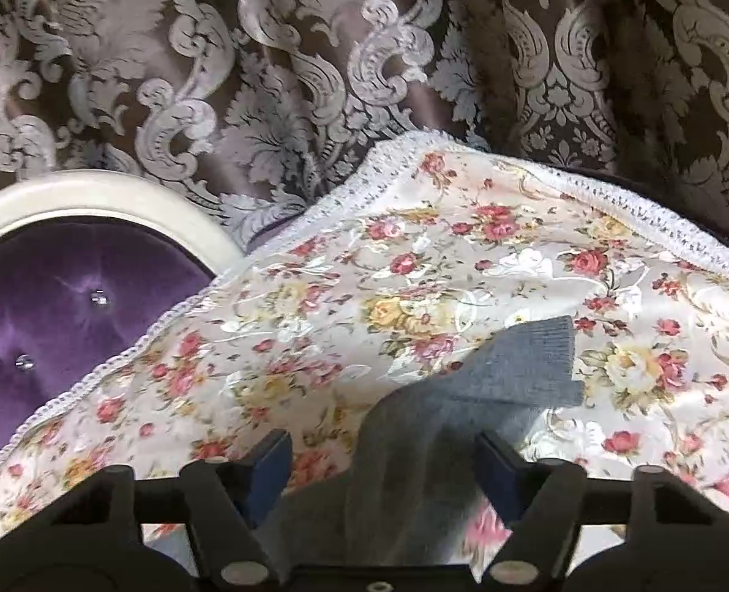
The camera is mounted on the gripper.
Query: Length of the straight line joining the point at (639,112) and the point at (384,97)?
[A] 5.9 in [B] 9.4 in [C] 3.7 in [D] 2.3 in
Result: [B]
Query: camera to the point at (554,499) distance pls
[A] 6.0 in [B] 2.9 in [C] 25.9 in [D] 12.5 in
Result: [B]
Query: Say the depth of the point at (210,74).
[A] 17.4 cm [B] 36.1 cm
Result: [B]
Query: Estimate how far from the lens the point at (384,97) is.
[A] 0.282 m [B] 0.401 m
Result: [B]
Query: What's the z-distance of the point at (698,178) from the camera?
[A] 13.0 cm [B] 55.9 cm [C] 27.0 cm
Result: [C]
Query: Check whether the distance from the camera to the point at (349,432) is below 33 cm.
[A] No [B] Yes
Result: [B]
